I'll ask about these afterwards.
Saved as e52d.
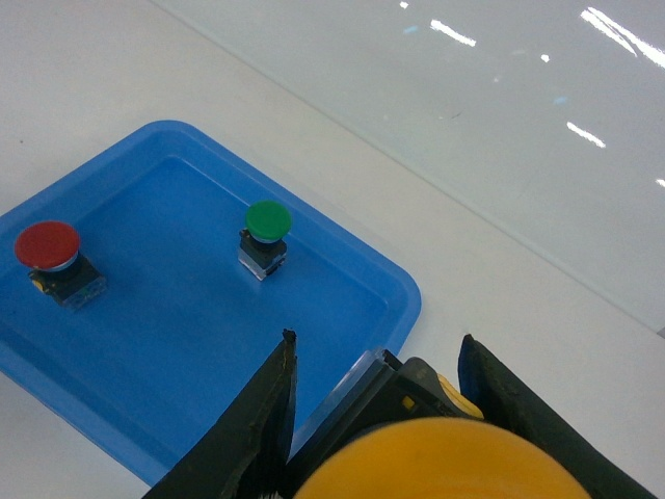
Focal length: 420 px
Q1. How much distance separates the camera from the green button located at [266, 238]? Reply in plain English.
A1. Close to 32.8 cm.

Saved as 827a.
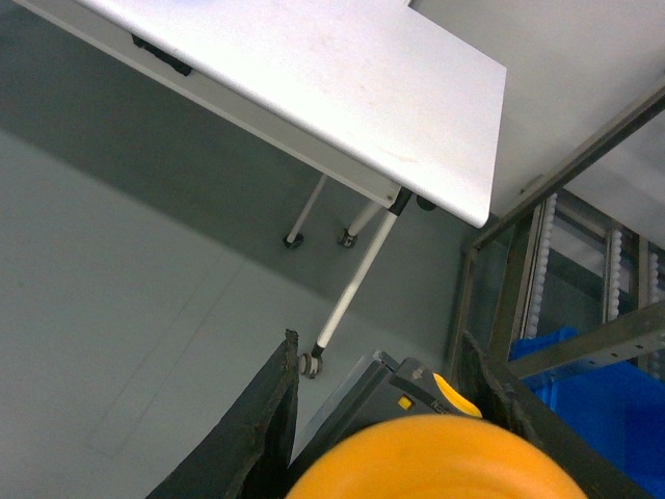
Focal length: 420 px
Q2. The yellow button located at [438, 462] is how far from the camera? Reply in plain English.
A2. The camera is 6.2 cm from the yellow button located at [438, 462].

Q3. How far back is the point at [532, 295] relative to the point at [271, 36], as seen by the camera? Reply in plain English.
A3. 59.1 cm farther.

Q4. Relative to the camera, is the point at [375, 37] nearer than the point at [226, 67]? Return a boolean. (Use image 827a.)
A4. False

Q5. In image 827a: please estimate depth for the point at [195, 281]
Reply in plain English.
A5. 115.3 cm.

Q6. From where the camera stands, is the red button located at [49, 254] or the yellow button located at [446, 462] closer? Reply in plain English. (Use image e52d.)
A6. The yellow button is closer.

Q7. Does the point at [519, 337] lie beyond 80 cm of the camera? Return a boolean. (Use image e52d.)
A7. False

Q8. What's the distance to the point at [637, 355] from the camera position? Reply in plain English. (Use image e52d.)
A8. Close to 47.1 cm.

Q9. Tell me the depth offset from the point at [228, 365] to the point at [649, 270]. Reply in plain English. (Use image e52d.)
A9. The gap is 14.6 cm.

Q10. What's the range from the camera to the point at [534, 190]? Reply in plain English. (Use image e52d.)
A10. Estimated at 49.4 cm.

